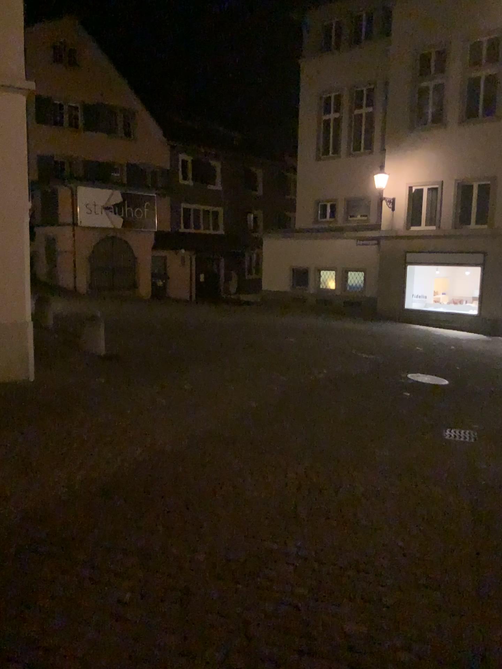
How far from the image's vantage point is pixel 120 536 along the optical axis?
330 cm

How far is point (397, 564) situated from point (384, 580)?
0.74 feet

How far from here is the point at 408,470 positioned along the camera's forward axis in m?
4.93

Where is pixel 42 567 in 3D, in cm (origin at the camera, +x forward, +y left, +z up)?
(289, 108, -125)

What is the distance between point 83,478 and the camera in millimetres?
4133

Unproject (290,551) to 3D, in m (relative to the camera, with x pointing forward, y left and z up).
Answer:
(3.31, -0.24, -1.33)

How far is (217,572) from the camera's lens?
2.99 meters

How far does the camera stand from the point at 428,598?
2.91 meters

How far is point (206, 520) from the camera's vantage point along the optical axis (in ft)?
11.9

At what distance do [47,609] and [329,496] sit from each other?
89.1 inches

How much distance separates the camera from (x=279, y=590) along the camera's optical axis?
286 centimetres

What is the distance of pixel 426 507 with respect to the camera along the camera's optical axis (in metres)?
4.17

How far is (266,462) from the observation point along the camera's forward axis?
4801 mm

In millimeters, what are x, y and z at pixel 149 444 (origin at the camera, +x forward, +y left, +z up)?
(4980, 903, -1048)
